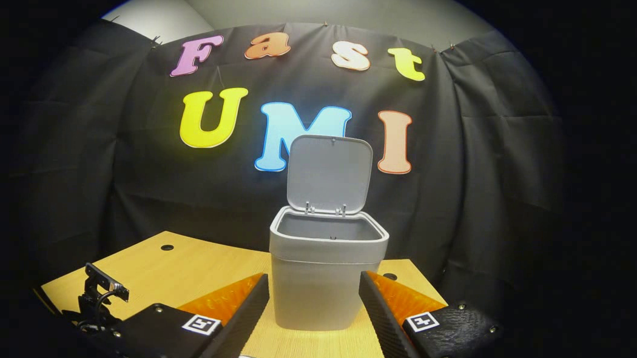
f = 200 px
What's the camera's distance to the bin at column 326, row 254?
Around 26.3 cm.
Who is nearer to the camera, the surface at column 290, row 180 or the surface at column 327, row 123?
The surface at column 290, row 180.
Distance of the bin at column 326, row 254 relative to the surface at column 334, row 330?
Around 25.9 cm.
Distance, the surface at column 238, row 74 to the surface at column 290, row 180?
Around 61.4 cm.
distance camera the surface at column 236, row 214
Around 67.4 cm.
Depth of the surface at column 163, row 148 from the viewer?
Around 60.7 cm.
Need depth of the surface at column 238, row 74 from the camera.
Around 64.4 cm.
